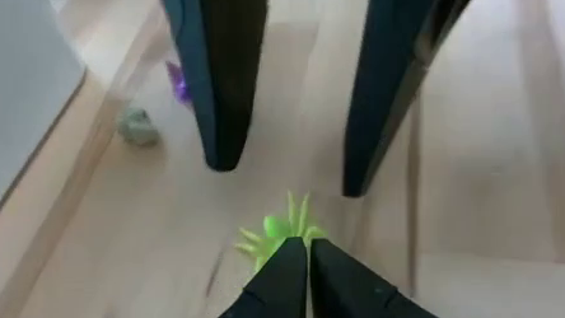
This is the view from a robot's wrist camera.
Prompt: Do you think the point at column 60, row 204 or the point at column 134, row 97 is closer to the camera?
Response: the point at column 60, row 204

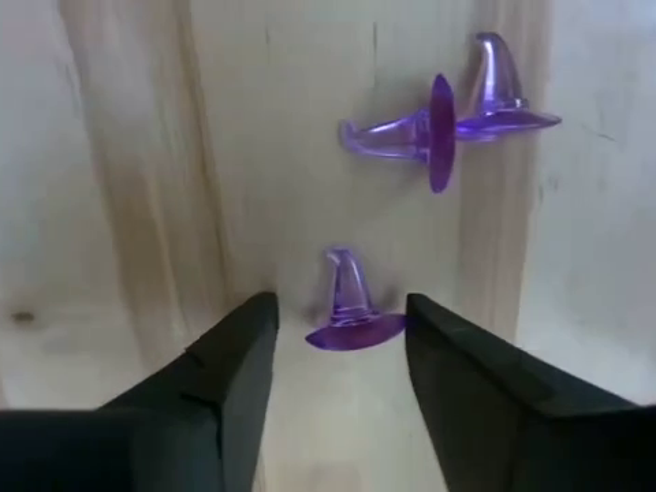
Prompt: Do you think the point at column 284, row 156 or the point at column 643, row 313 is closer to the camera?
Response: the point at column 284, row 156

